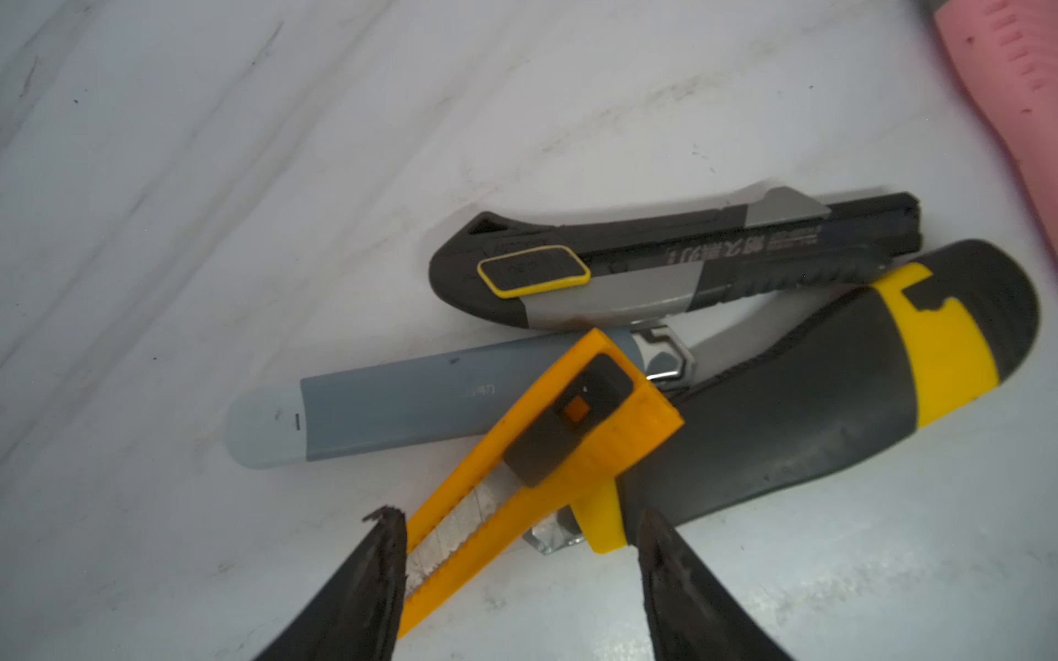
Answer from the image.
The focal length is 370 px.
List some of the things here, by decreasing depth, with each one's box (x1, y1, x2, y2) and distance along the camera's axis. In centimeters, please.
gray utility knife: [224, 323, 694, 468]; 12.4 cm
black gray utility knife: [429, 187, 921, 329]; 11.8 cm

